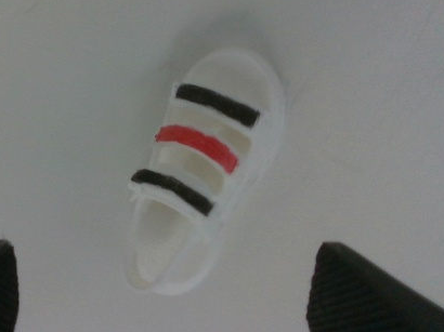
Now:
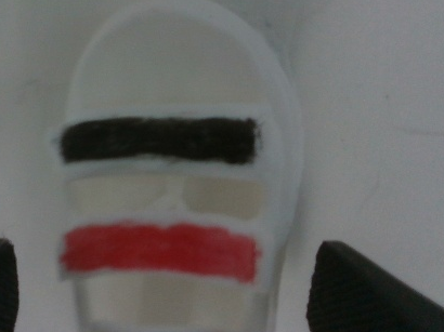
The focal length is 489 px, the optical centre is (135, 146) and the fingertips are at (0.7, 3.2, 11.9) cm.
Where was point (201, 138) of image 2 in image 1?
[235, 110]
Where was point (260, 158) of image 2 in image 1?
[255, 128]
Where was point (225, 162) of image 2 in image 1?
[240, 123]
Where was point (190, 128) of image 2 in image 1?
[233, 104]
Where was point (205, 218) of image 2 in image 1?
[222, 140]
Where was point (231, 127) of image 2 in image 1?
[249, 110]
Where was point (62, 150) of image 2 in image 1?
[176, 92]
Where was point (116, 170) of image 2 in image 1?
[196, 106]
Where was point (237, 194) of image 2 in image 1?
[241, 137]
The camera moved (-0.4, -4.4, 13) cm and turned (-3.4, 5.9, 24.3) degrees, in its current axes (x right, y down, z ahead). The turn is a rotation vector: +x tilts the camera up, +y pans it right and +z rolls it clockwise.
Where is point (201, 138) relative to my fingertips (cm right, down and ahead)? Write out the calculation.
Same point in image 1: (235, 110)
Lens distortion: small
Without the rotation = (235, 110) rotated by (3.4, -5.9, -24.3) degrees = (156, 55)
Shift in y = 55 − 138 = -83 px
Pixels from centre = 55 − 146 = -91 px
Depth = (focal length × move down − pixels from centre × move ahead) ÷ shift = (489 × (-4.4) − (-91) × 13) ÷ (-83) = (-2151.6 − (-1183)) ÷ (-83) = -968.6 ÷ (-83) = 11.7 cm
Right of the camera = (x − centre x) × depth ÷ focal length = (201 − 135) × 11.7 ÷ 489 = 1.6 cm
Down from the camera = (y − centre y) × depth ÷ focal length = (138 − 146) × 11.7 ÷ 489 = -0.2 cm
Offset = (right, down, depth) − fingertips = (1.6, -0.2, 11.7) − (0.7, 3.2, 11.9) = (0.9, -3.4, -0.2) cm
Would the fingertips close on that exact spot? no
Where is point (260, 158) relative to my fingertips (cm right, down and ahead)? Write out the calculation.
Same point in image 1: (255, 128)
Lens distortion: small
Without the rotation = (255, 128) rotated by (3.4, -5.9, -24.3) degrees = (181, 63)
Shift in y = 63 − 158 = -95 px
Pixels from centre = 63 − 146 = -83 px
Depth = (focal length × move down − pixels from centre × move ahead) ÷ shift = (489 × (-4.4) − (-83) × 13) ÷ (-95) = (-2151.6 − (-1079)) ÷ (-95) = -1072.6 ÷ (-95) = 11.3 cm
Right of the camera = (x − centre x) × depth ÷ focal length = (260 − 135) × 11.3 ÷ 489 = 2.9 cm
Down from the camera = (y − centre y) × depth ÷ focal length = (158 − 146) × 11.3 ÷ 489 = 0.3 cm
Offset = (right, down, depth) − fingertips = (2.9, 0.3, 11.3) − (0.7, 3.2, 11.9) = (2.2, -2.9, -0.6) cm
Would the fingertips close on that exact spot? no
